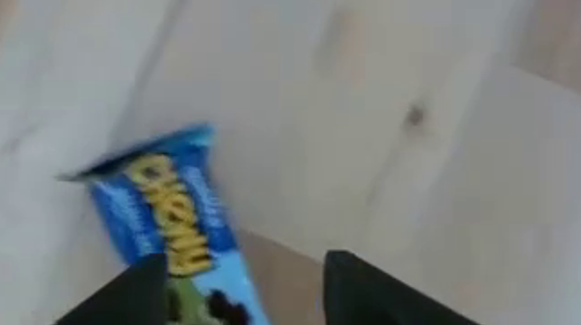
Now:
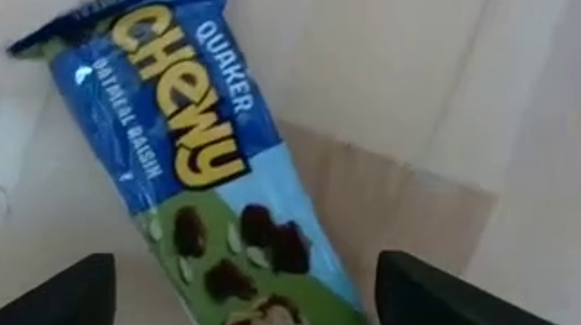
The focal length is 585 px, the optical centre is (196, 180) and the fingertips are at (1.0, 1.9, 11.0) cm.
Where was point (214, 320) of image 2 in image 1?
out of view
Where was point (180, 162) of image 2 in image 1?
[169, 259]
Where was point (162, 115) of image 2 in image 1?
[161, 228]
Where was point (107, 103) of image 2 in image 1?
[125, 217]
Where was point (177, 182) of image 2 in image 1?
[167, 272]
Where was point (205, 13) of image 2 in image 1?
[193, 162]
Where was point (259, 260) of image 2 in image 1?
out of view
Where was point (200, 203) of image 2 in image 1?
[180, 287]
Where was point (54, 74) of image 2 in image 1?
[91, 195]
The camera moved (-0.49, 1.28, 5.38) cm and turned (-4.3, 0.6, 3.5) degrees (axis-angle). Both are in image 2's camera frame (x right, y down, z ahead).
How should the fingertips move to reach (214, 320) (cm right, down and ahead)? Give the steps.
Match in image 1: out of view, so can't triangulate
Estimated depth ≈ 10.0 cm
Right of the camera = (x - centre x) * depth / focal length = (214 - 196) * 10.0 / 585 = 0.3 cm
Down from the camera = (y - centre y) * depth / focal length = (320 - 180) * 10.0 / 585 = 2.4 cm
Offset = (right, down, depth) - fingertips = (0.3, 2.4, 10.0) - (1.0, 1.9, 11.0) = (-0.7, 0.5, -1.0) cm
Between the fingers? yes
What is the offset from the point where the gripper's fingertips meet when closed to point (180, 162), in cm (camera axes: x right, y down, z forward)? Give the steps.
Match in image 1: (169, 259)
Lens distortion: small
With the camera's turn undone = (169, 259) rotated by (4.3, -0.6, -3.5) degrees = (167, 216)
Parallax in y = 216 - 162 = 54 px
Pixels from centre = 216 - 180 = 36 px
Depth = (focal length * move down - pixels from centre * move ahead) / parallax = (585 * 1.28 - 36 * 5.38) / 54 = (748.8 - 193.68) / 54 = 555.12 / 54 = 10.3 cm
Right of the camera = (x - centre x) * depth / focal length = (180 - 196) * 10.3 / 585 = -0.3 cm
Down from the camera = (y - centre y) * depth / focal length = (162 - 180) * 10.3 / 585 = -0.3 cm
Offset = (right, down, depth) - fingertips = (-0.3, -0.3, 10.3) - (1.0, 1.9, 11.0) = (-1.3, -2.2, -0.7) cm
Between the fingers? no
